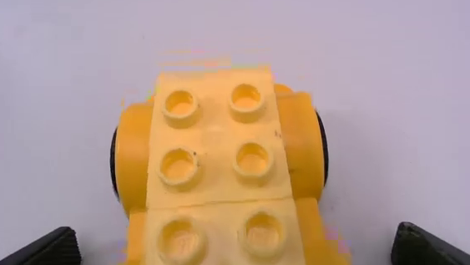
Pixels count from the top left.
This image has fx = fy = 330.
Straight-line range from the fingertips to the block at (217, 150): 3.5 cm.
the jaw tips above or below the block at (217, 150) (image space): Below.
